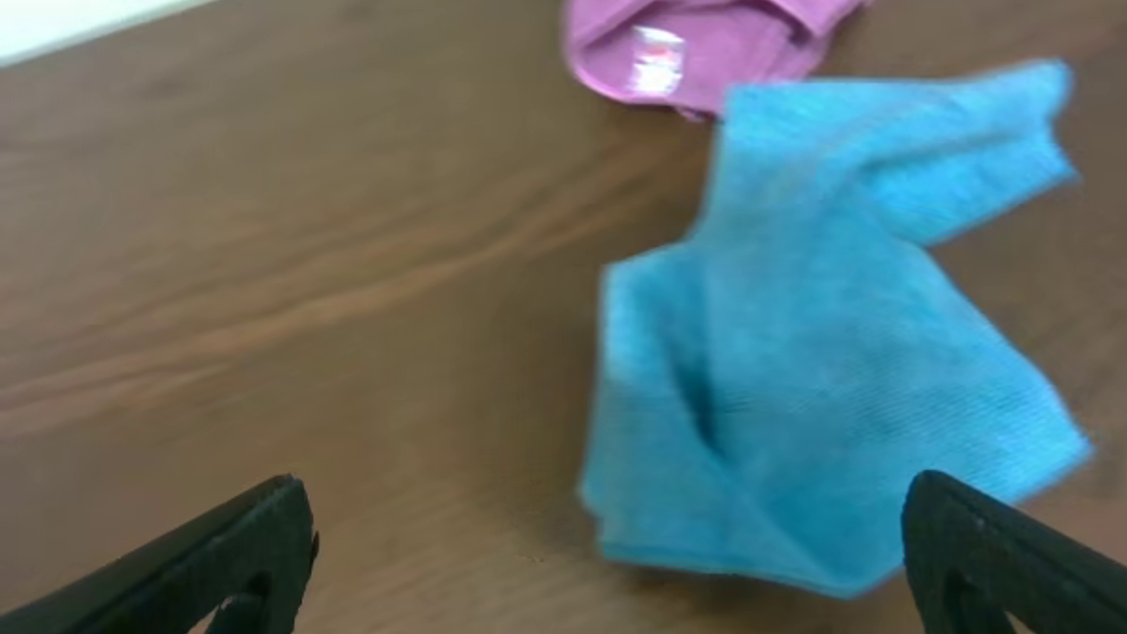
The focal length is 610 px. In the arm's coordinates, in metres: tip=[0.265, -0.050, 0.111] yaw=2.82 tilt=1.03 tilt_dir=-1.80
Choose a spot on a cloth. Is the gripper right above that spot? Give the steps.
Cloth: pixel (807, 378)
Spot straight below the gripper: (655, 620)
Gap right in the picture ≈ 0.054 m
Gap up in the picture ≈ 0.068 m
Picture right, in the arm's axes = (cos(yaw), sin(yaw)) = (cos(2.82), sin(2.82)) = (-0.949, 0.316)
Picture up, in the arm's axes = (-sin(yaw), cos(yaw)) = (-0.316, -0.949)
Move = gap right × picture right + gap up × picture up = 0.054 × (-0.949, 0.316) + 0.068 × (-0.316, -0.949) = (-0.073, -0.047) m
New position = tip + move = (0.265, -0.050) + (-0.073, -0.047) = (0.192, -0.097) m
Distance to move = √((-0.073)² + (-0.047)²) = 0.087 m
Lined up (within 0.02 m)? 0.087 ≥ 0.02, so no
